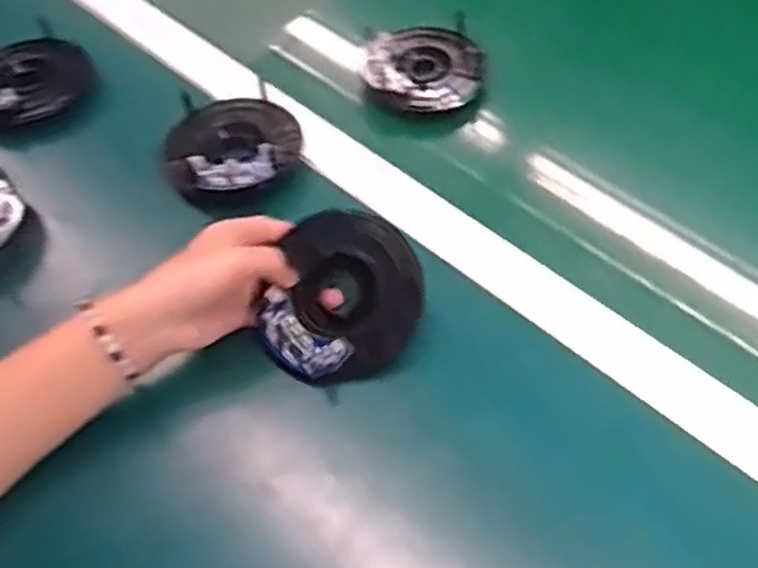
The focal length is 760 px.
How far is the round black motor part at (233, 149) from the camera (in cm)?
57.2
